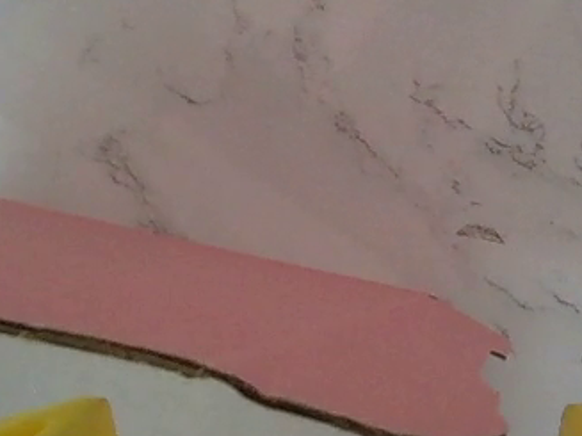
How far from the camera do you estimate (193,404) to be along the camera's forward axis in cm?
26.3

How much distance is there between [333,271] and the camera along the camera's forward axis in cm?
24.2

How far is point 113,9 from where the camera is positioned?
27.6 centimetres

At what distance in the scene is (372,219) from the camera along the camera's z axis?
0.236 meters

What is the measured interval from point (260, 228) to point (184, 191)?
3.4 centimetres

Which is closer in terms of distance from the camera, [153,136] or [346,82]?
[346,82]

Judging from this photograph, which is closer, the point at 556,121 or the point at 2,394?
the point at 556,121

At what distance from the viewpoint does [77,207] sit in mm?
283

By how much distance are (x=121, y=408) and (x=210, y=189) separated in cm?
9.1

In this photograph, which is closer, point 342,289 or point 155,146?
point 342,289

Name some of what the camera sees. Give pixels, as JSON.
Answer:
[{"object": "paper box", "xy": [209, 314]}]

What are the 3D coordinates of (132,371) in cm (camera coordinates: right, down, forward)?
(-5.9, 5.7, 27.3)

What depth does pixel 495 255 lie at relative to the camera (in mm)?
221

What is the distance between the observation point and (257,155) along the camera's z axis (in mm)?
252

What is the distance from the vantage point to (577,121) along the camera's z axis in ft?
0.691

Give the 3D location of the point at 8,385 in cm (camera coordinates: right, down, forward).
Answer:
(-11.4, 6.7, 29.5)

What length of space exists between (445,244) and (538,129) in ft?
0.155

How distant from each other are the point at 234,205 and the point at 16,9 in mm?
131
